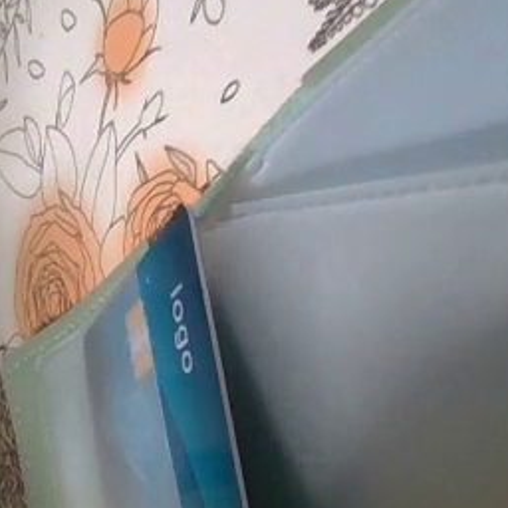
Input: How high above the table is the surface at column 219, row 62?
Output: 0.000 metres.
